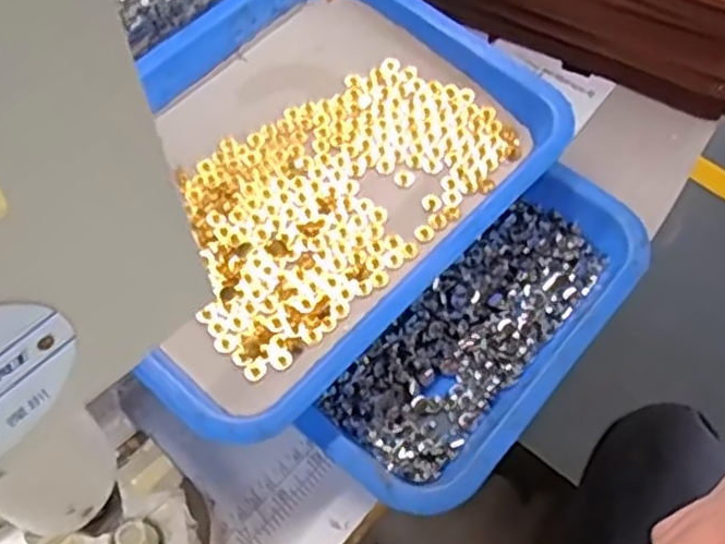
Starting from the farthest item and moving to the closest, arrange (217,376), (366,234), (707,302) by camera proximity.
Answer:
1. (707,302)
2. (366,234)
3. (217,376)

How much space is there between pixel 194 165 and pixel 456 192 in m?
0.15

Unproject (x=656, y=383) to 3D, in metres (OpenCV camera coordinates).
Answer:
(0.493, 0.186, 1.318)

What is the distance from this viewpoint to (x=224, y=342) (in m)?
0.41

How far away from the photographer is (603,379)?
1341 mm

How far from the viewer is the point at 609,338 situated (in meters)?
1.33

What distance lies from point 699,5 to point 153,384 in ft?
1.22

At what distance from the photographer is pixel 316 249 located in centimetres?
43.7

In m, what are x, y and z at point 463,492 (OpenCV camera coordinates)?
(0.048, 0.105, 0.375)

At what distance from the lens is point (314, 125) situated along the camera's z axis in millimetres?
476

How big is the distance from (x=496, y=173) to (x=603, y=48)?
0.13 m

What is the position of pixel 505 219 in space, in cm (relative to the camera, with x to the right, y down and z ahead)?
(8.6, -3.1, 47.3)

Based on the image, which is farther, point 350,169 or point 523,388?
point 350,169

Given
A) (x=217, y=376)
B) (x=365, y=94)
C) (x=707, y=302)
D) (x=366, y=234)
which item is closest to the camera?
(x=217, y=376)

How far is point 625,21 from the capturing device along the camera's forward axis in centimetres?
49.0

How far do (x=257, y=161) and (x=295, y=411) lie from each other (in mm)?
161

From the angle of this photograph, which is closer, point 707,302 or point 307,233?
point 307,233

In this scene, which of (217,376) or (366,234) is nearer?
(217,376)

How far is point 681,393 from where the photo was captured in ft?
4.29

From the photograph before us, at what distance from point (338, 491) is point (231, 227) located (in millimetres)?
154

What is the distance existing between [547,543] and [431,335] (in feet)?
1.38

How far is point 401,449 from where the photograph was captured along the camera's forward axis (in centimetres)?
40.9

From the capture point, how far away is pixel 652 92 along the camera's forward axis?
52.2 centimetres
